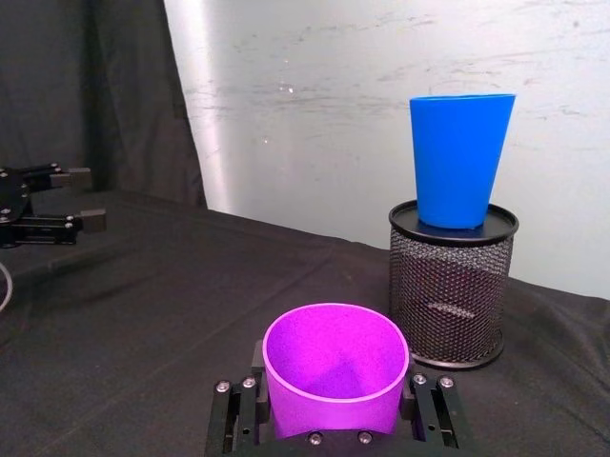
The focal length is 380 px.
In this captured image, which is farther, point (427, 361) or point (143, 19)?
point (143, 19)

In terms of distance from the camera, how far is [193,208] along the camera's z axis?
0.642 metres

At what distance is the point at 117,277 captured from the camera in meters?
0.411

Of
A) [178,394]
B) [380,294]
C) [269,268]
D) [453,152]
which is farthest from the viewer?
[269,268]

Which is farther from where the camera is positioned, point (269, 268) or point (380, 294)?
point (269, 268)

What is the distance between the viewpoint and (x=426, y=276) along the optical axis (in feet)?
0.797

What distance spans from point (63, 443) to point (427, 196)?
26.9 cm

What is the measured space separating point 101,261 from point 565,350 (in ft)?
1.556

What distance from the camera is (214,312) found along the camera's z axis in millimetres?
340

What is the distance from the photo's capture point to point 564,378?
243 mm

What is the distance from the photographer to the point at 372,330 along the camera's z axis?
15.2 centimetres

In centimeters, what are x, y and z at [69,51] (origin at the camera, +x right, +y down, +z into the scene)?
(-45.3, -34.2, 71.6)

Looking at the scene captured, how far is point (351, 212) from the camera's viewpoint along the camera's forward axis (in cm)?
82.0

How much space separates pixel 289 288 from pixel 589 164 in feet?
1.596

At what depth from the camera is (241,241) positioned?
1.621ft

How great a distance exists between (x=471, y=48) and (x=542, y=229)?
12.33 inches

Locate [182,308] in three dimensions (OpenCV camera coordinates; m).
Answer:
(-0.113, 0.074, 0.348)

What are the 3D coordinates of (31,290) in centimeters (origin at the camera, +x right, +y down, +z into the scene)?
(-28.6, 6.5, 39.0)

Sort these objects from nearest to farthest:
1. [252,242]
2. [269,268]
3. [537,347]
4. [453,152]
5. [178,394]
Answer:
[453,152] → [178,394] → [537,347] → [269,268] → [252,242]

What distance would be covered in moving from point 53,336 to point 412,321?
0.293m

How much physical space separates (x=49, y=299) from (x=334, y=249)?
0.305 meters

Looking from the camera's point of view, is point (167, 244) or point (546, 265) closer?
point (167, 244)

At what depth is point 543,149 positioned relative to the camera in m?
0.569
